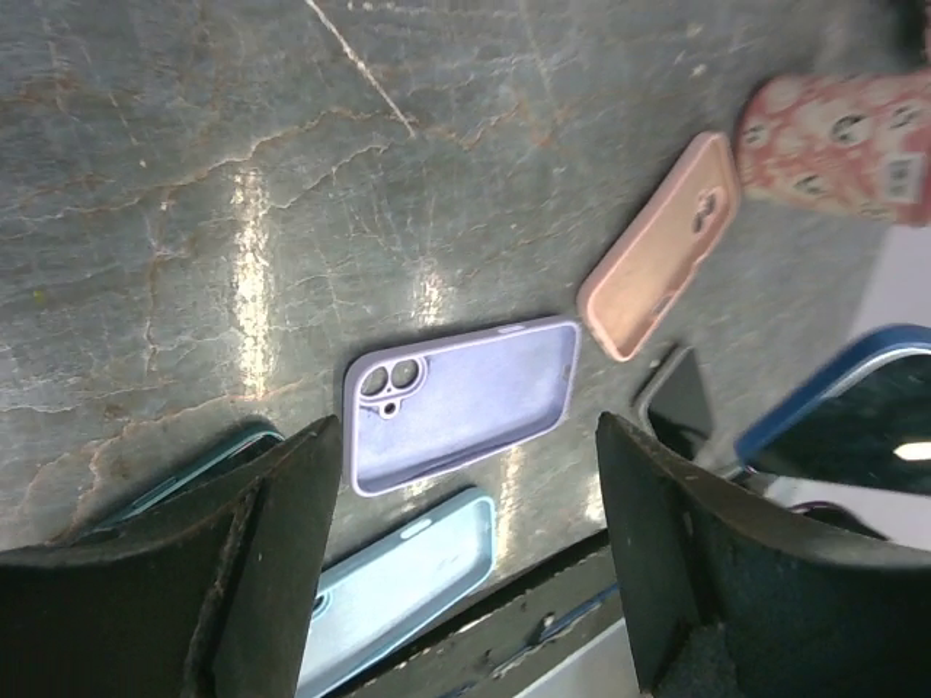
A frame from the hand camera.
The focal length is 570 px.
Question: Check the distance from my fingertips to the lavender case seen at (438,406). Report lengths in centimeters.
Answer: Around 15.7 cm.

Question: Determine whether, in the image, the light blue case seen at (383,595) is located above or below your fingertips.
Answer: Below.

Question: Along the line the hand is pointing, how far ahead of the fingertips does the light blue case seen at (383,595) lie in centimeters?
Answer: Around 2.0 cm.

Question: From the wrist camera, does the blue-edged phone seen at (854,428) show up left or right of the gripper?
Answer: Right.

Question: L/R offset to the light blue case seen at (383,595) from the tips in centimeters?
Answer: Left 5.1 cm.

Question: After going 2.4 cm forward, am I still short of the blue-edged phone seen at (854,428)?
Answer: No.

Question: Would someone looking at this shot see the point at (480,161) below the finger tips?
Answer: No.

